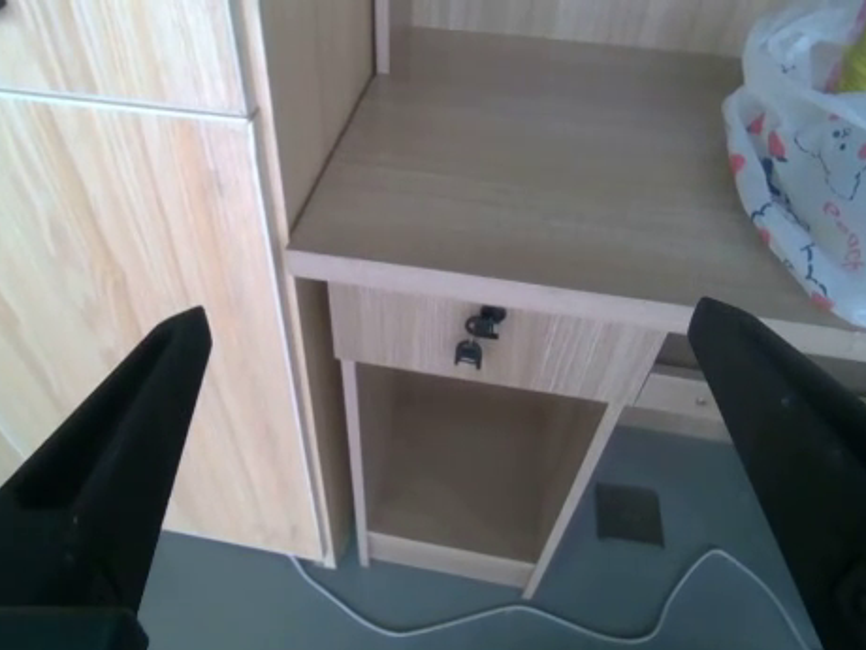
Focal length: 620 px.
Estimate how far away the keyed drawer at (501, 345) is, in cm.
54.1
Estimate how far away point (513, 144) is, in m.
0.592
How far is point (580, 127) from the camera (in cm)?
61.4
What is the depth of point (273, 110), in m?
0.428
